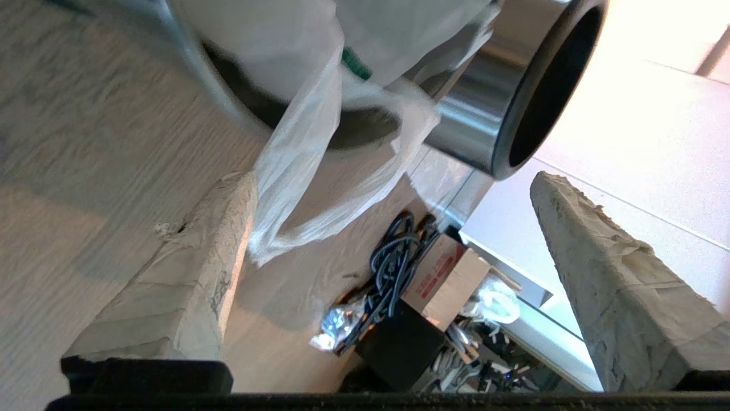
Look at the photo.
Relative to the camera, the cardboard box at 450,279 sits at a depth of 1.374 meters.
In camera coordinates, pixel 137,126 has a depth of 0.405 meters.
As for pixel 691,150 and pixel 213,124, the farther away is pixel 691,150.
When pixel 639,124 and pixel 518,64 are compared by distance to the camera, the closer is pixel 518,64.
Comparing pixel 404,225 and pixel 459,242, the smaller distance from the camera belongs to pixel 404,225.
